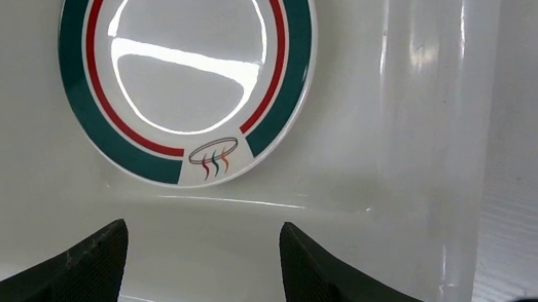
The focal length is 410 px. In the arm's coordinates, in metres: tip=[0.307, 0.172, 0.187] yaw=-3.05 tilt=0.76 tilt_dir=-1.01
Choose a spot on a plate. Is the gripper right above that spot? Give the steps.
Plate: pixel (186, 42)
Where the gripper would land: (301, 159)
Gap right in the picture ≈ -0.085 m
Gap up in the picture ≈ 0.084 m
Picture right, in the arm's axes = (cos(yaw), sin(yaw)) = (cos(-3.05), sin(-3.05)) = (-0.996, -0.091)
Picture up, in the arm's axes = (-sin(yaw), cos(yaw)) = (0.091, -0.996)
Move = gap right × picture right + gap up × picture up = -0.085 × (-0.996, -0.091) + 0.084 × (0.091, -0.996) = (0.092, -0.076) m
Target = tip + move = (0.307, 0.172) + (0.092, -0.076) = (0.399, 0.096) m
Length of the move = √(0.092² + (-0.076)²) = 0.119 m
Lined up (within 0.02 m)? 0.119 ≥ 0.02, so no
